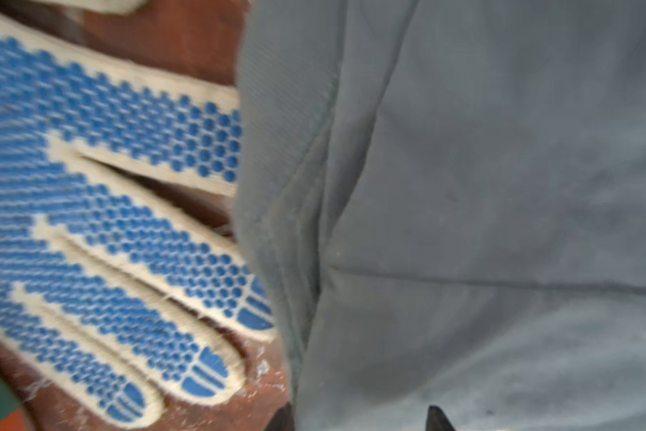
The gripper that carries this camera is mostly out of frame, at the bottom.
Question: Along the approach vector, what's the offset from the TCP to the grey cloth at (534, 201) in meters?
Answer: 0.029 m.

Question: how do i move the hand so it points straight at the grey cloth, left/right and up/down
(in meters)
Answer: Right by 0.053 m, then up by 0.054 m.

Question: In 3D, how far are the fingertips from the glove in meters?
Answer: 0.121 m.

